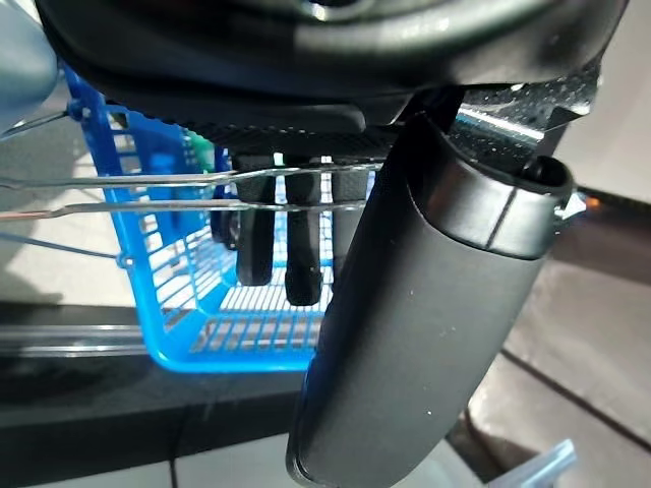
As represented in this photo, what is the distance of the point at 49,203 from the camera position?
0.506 metres

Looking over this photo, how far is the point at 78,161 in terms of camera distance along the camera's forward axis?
1.687 feet

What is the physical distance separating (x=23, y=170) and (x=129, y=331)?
30.5 centimetres

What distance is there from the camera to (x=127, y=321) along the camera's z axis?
60.6 centimetres

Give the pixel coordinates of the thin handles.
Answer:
[154, 180]

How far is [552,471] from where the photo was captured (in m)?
0.724

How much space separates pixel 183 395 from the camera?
2.026ft

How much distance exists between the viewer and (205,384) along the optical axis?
0.635 metres

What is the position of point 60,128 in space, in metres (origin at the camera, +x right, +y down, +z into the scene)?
(-0.410, -0.164, 0.492)

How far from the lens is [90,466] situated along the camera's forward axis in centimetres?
56.4

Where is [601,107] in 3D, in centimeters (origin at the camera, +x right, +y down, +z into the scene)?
(66.2, -32.8, 82.7)

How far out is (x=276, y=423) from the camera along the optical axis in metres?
0.753
